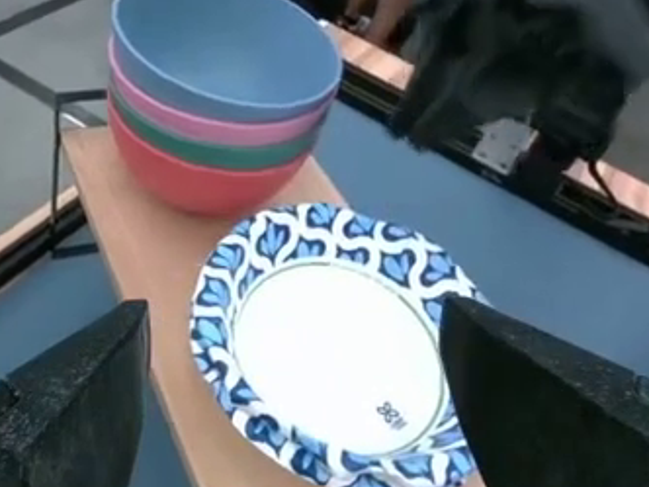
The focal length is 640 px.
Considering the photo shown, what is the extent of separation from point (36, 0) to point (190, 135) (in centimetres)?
220.9

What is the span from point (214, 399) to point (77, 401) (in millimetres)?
289

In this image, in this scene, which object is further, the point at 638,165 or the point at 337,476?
the point at 638,165

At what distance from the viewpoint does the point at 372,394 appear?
360mm

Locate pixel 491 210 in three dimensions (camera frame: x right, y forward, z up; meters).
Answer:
(0.201, 0.812, 0.042)

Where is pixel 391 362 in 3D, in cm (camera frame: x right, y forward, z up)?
(3.7, 37.6, -6.8)

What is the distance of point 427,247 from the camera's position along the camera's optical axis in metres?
0.398

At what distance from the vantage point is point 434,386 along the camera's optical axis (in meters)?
0.373

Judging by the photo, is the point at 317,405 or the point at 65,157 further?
the point at 65,157

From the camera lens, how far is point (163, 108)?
1.134 feet

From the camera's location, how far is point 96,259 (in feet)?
1.836

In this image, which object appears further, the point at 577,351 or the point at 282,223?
the point at 282,223

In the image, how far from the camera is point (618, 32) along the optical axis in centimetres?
31.5

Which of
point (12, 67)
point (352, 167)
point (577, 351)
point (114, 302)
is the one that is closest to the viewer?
point (577, 351)

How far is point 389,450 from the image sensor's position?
0.338 m

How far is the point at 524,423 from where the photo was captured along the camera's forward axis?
0.279 feet

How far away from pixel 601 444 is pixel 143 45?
0.382 metres

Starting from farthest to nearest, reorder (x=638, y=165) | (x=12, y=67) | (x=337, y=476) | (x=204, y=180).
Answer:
1. (x=638, y=165)
2. (x=12, y=67)
3. (x=204, y=180)
4. (x=337, y=476)

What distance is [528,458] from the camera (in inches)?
3.33

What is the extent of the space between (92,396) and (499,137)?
82.2 cm

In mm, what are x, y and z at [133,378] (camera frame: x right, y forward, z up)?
(-28, 89, -19)

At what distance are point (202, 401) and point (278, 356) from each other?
0.048m

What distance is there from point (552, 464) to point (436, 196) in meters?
0.728
